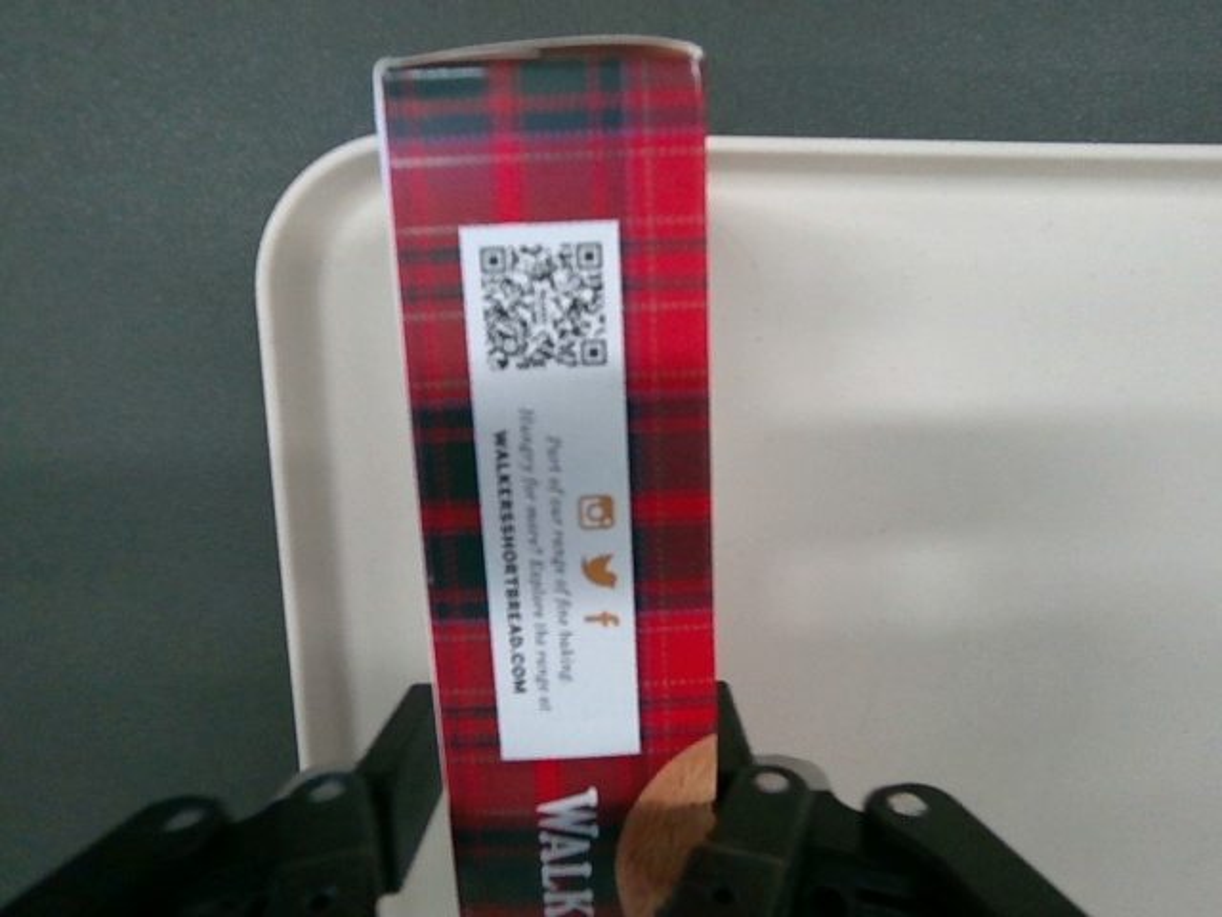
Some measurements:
What is the true length of the white label, not its size in pixels (inches)? No need to be exact.
Answer: 3 inches.
the depth at the pale tray (inches)? No need to be exact.
Answer: Roughly 7 inches from the viewpoint.
Work out how far the white label is from the camera's viewpoint. I need it in inches. No need to be exact.
Answer: The camera is 4 inches from the white label.
